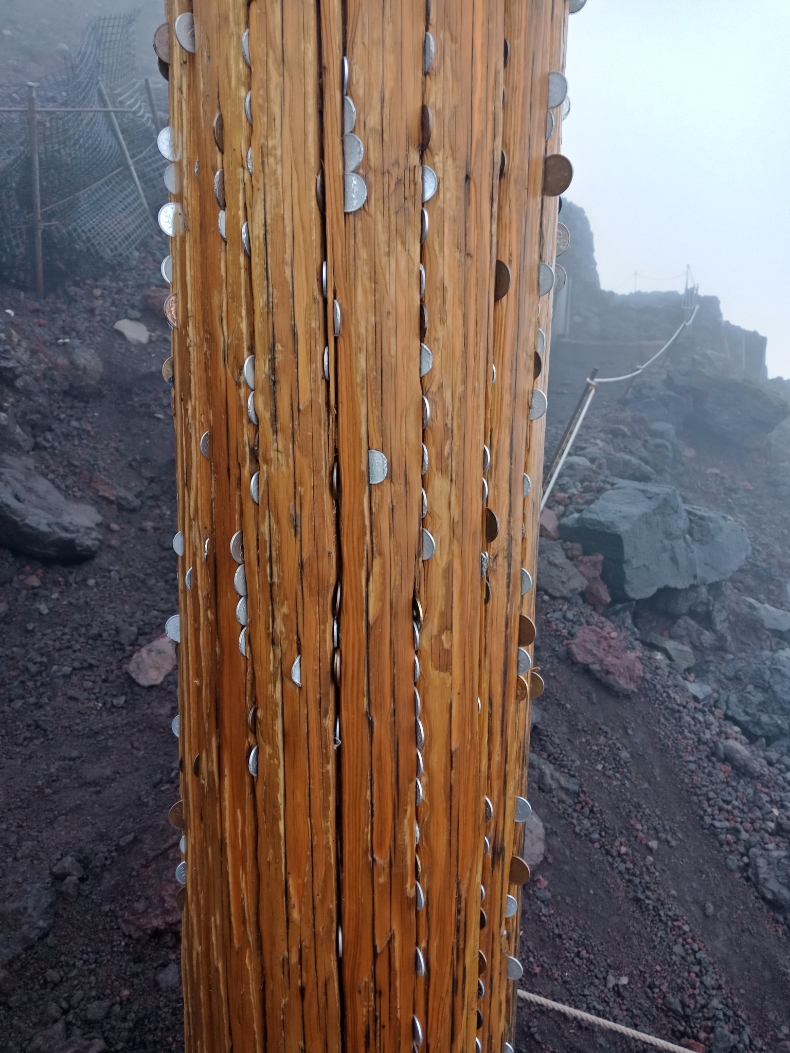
Question: Need to know the nearer one: the reddish rock seen at [607, 657] or the metal stake seen at [36, 187].
Answer: The reddish rock

Question: Report the depth value at the large gray boulder seen at [656, 539].
Answer: 15.5 feet

Question: Relative to the camera, is the spot at [777, 819] farther off than the spot at [77, 193]? Reply YES or NO.
Answer: NO

Question: Can you tell if the spot at [312, 158] is more than 6 feet away from the camera? Reply YES or NO.
Answer: NO

